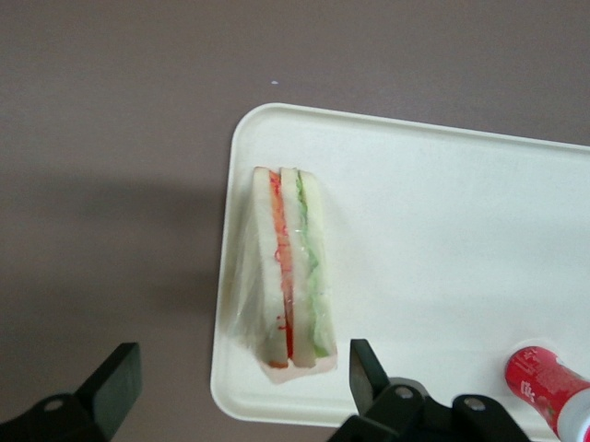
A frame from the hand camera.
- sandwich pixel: (300, 276)
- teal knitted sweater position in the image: No teal knitted sweater visible
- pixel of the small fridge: Not visible
